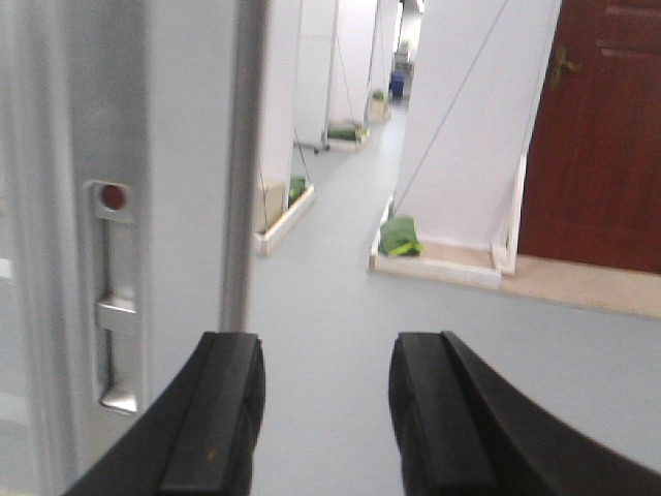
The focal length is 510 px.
How far is point [172, 61] from me, looking through this camera? [cm] Round it. Write numbers in words.
twenty-one centimetres
What's the distance to point [622, 91] from the camera position? [cm] Round it. Write numbers in words.
two hundred twenty-five centimetres
Kindly provide the distance between point [622, 91] and point [172, 61]. [cm] Round it. Write numbers in words.
two hundred forty-nine centimetres
